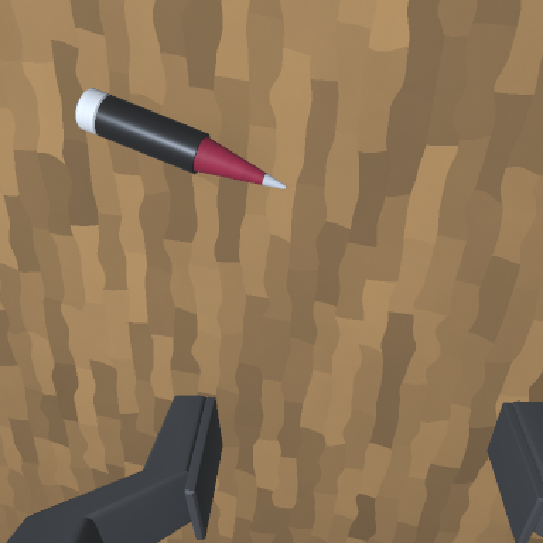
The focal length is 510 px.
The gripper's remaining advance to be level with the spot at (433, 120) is 5.1 inches.
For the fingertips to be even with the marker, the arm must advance 4.9 inches.
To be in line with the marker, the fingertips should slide 3.0 inches left.
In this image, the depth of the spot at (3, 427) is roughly 13.4 inches.
